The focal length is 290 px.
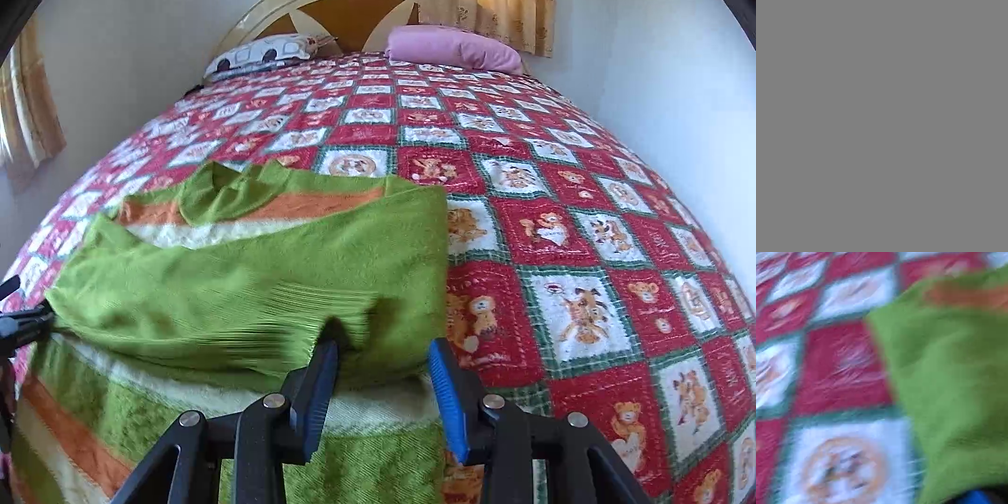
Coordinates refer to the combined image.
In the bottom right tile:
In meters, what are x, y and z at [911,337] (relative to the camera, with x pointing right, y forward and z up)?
(0.020, 0.191, 0.027)

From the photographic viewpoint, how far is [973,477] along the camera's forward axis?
102mm

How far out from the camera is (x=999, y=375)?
141mm

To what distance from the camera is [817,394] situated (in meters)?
0.213

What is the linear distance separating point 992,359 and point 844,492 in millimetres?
110

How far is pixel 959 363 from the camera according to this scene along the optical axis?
152mm

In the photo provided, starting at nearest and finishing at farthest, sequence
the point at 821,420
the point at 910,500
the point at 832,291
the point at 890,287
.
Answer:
the point at 910,500, the point at 821,420, the point at 890,287, the point at 832,291

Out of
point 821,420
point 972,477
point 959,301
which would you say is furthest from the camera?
point 959,301

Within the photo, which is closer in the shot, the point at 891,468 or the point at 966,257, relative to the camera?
the point at 891,468

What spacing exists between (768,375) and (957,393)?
0.178 m

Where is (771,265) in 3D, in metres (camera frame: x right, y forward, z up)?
(-0.212, 0.507, 0.228)

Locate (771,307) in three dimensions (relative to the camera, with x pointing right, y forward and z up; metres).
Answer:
(-0.144, 0.350, 0.095)

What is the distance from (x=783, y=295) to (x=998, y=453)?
0.348m

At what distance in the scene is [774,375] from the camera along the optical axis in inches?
9.67

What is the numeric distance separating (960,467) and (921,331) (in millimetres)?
107

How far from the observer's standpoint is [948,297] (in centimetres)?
22.2

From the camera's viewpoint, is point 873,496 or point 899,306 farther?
point 899,306

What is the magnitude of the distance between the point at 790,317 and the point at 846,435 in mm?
187

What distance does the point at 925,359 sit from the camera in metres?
0.171

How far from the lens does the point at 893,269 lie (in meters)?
0.313

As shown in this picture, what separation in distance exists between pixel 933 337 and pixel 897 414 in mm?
54

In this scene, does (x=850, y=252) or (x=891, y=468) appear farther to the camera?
(x=850, y=252)

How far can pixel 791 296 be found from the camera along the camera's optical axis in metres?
0.354
